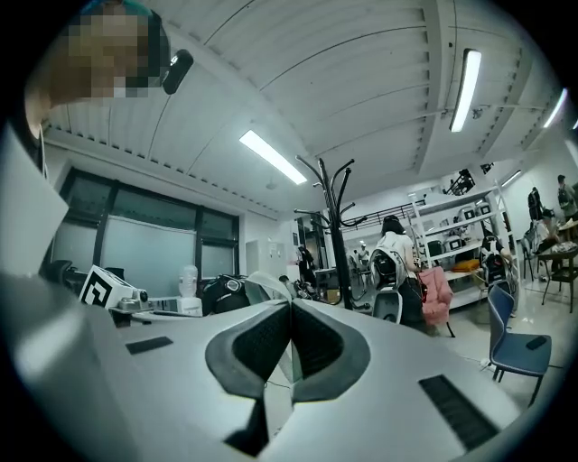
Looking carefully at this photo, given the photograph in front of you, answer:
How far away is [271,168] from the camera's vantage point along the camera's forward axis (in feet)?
7.250

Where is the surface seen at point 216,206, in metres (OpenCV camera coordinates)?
(-1.615, -0.529, 2.686)

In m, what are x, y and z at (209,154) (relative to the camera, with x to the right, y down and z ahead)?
(-1.221, -1.141, 1.708)

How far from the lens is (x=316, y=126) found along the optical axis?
4.944 ft

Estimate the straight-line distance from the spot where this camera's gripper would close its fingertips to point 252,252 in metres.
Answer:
2.804

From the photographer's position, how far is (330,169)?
7.701 ft

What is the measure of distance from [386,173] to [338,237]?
2.970 m

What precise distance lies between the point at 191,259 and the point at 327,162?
308.0 centimetres

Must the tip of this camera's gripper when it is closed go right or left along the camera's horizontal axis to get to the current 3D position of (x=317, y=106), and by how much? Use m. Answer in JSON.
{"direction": "right", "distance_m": 0.307}

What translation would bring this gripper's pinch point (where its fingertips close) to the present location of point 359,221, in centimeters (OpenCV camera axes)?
(30.0, -9.3, 44.0)

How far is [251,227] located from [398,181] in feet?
11.557

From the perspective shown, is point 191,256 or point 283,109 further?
point 191,256

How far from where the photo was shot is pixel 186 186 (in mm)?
2043

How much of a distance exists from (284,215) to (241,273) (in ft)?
6.433

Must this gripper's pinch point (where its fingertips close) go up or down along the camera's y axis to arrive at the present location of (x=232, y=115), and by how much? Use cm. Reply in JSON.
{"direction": "up", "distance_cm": 138.9}

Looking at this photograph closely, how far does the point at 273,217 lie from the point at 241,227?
100.6cm

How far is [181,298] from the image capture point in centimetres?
149.0

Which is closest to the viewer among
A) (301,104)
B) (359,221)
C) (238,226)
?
(359,221)

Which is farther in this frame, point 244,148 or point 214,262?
point 214,262

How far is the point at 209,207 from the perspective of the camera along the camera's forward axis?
2682 millimetres

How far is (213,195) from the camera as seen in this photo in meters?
2.461

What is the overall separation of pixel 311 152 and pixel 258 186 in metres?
1.255

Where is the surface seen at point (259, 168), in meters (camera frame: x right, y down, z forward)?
(-0.544, -1.069, 2.174)

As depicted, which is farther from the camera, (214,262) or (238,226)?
(238,226)

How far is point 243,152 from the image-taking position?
178.5 centimetres

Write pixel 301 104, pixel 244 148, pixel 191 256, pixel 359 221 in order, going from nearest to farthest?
1. pixel 359 221
2. pixel 301 104
3. pixel 244 148
4. pixel 191 256

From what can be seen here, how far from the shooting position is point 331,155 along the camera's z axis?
202.1 cm
